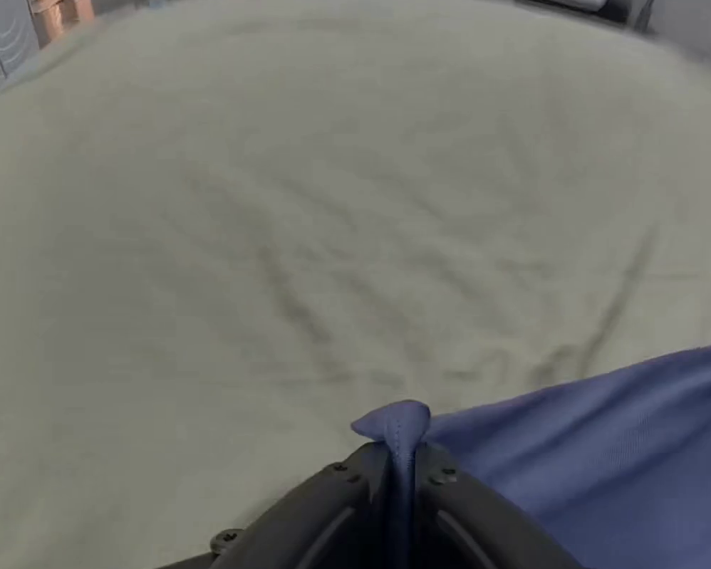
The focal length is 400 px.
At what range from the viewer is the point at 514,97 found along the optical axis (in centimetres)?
40.0

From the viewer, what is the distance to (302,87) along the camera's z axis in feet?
1.319

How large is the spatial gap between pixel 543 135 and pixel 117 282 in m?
0.389

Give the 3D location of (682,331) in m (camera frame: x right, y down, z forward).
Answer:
(0.223, 0.035, 0.217)

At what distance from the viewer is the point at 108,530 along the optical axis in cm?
15.5

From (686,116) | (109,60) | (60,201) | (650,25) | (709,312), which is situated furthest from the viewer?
(650,25)

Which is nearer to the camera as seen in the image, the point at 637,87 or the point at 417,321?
the point at 417,321

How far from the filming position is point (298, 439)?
188 mm

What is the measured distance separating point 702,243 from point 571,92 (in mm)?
266

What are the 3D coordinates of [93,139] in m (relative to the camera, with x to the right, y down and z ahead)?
(-0.285, -0.151, 0.362)

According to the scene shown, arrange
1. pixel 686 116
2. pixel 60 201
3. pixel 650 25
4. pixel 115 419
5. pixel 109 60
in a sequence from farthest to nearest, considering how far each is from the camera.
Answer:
pixel 650 25 > pixel 109 60 > pixel 686 116 > pixel 60 201 > pixel 115 419

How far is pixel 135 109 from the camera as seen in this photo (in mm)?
393

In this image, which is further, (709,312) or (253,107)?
(253,107)

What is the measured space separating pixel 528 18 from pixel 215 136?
684 millimetres

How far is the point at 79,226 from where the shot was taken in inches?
11.04

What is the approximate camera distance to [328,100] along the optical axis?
383 millimetres

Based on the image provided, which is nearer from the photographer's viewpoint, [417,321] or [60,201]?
[417,321]

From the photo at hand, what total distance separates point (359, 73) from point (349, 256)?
27.8 cm

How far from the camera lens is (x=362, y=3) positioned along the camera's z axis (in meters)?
0.620

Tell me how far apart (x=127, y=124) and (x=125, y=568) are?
1.319 feet

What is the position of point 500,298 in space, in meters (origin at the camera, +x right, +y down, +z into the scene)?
(0.088, 0.009, 0.236)

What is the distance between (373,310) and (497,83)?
0.354 meters

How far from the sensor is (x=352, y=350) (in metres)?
0.217
